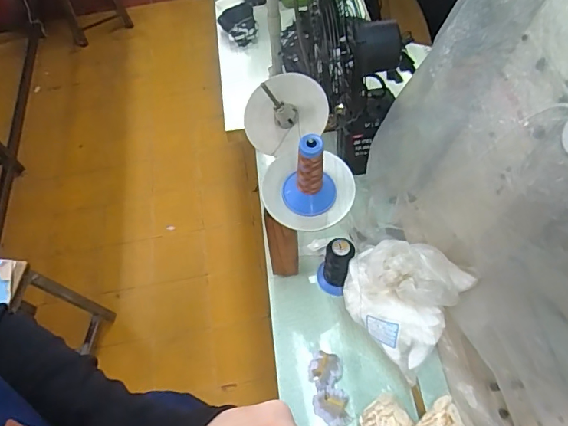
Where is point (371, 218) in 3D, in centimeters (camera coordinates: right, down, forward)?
(14.5, 1.0, 73.6)

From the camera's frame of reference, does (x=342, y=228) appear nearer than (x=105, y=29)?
Yes

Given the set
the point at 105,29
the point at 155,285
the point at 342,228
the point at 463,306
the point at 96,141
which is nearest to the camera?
the point at 463,306

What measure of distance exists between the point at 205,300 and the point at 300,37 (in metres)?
0.93

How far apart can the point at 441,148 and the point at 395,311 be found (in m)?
0.23

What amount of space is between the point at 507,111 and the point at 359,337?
0.40m

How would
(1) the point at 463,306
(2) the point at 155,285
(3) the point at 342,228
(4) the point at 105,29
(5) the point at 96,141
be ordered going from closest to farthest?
(1) the point at 463,306
(3) the point at 342,228
(2) the point at 155,285
(5) the point at 96,141
(4) the point at 105,29

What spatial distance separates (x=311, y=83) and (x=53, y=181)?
145.7 cm

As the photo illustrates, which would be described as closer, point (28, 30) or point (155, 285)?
point (155, 285)

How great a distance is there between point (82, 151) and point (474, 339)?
1.68 meters

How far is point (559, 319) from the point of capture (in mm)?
449

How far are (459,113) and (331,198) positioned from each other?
190mm

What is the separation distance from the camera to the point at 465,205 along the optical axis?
0.60 meters

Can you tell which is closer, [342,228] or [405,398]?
[405,398]

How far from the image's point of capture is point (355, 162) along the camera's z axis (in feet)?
2.69

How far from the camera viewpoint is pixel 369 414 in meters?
0.61

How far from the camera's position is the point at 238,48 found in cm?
101.3

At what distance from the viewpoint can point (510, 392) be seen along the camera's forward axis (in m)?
0.61

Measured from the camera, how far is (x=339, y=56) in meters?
0.65

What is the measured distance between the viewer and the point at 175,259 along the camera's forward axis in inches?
63.32

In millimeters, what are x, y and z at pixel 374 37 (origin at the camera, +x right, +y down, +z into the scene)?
(127, -248, 625)

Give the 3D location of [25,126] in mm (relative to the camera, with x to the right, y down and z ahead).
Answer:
(-1088, -366, 1834)

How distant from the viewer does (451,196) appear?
2.026ft
